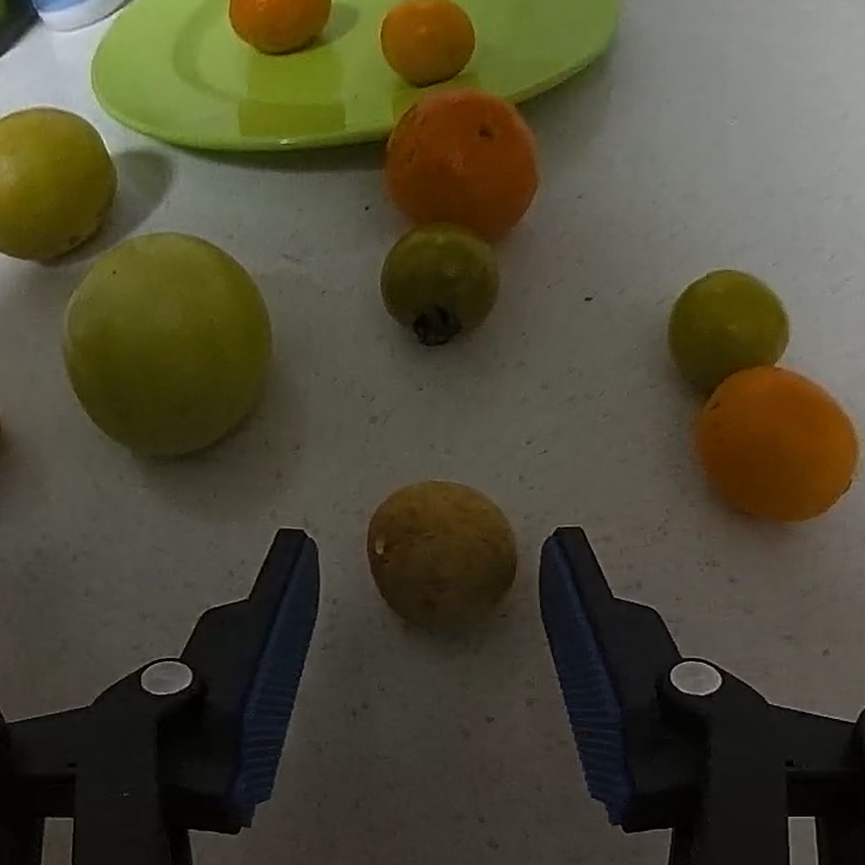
Would the left arm have the shorter reach to the green plate seen at x=171, y=71, if arms stood at the photo's left and right edges?
Answer:
yes
Suppose the picture is rotated 270 degrees counterclockwise. Is the green plate seen at x=171, y=71 then in the bottom or top half?
Answer:
top
